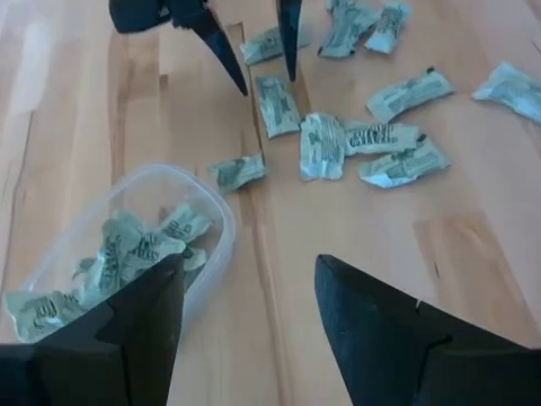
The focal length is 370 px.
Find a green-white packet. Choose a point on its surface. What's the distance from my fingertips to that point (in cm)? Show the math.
Where the fingertips would meet: pixel (251, 270), depth ≈ 11.0 cm
Green-white packet: pixel (533, 99), depth ≈ 24.1 cm
Ahead = object depth - fingertip depth = 24.1 - 11.0 = 13.1 cm
Right of the fingertips ≈ 20.1 cm
Down from the fingertips ≈ -9.0 cm
Distance = √(ahead² + right² + down²) = √(13.1² + 20.1² + (-9.0)²) = 25.6 cm
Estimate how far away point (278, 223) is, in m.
0.26
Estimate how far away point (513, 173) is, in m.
0.23
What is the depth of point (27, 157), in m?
0.35
